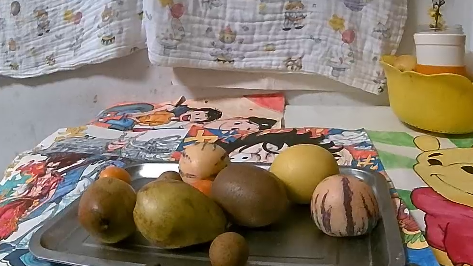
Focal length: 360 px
Placing a thin print of this photo face down on a lightbox and looking down through the paper, which side would the grey rectangular metal tray at pixel (x=326, y=257) appear on: right or left?
left
If a curtain were drawn across the photo starting from the left edge, would the yellow scalloped plastic bowl at pixel (x=442, y=103) be hidden before the centre is?
no
Panning which way, left or right, would bring the grey rectangular metal tray at pixel (x=326, y=257) through the centre of the view before it exits?
right
